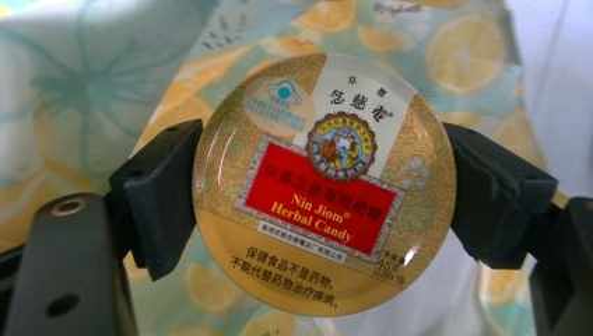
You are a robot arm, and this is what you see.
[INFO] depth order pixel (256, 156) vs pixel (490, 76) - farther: pixel (490, 76)
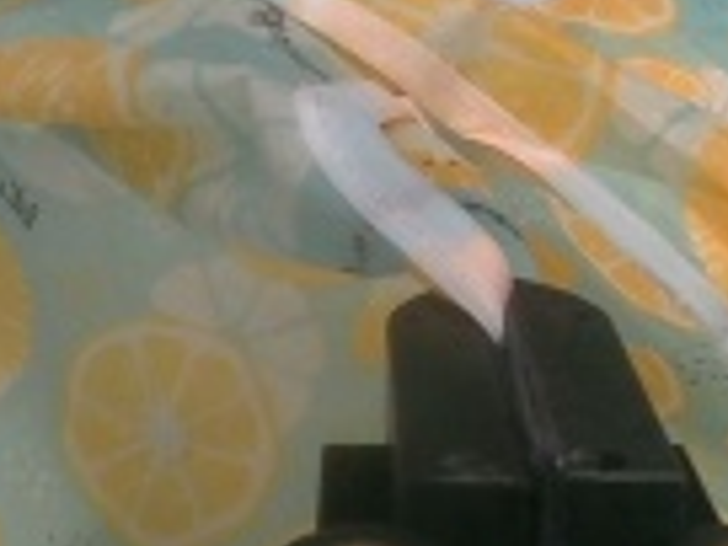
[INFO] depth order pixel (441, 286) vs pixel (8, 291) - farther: pixel (8, 291)
